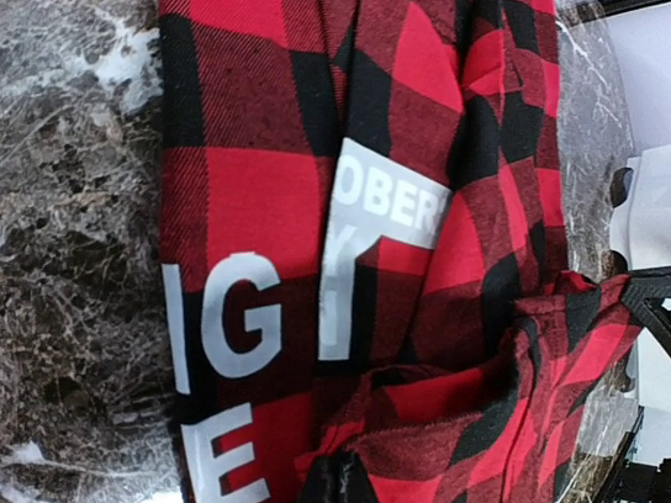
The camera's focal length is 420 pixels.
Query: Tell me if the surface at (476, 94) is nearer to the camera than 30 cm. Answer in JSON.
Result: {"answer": true}
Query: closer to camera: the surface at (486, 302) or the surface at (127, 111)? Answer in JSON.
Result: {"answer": "surface at (127, 111)"}
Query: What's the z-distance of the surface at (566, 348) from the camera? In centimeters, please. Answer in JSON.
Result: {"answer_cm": 17.6}
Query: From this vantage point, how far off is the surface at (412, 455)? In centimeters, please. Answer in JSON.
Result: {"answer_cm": 11.1}
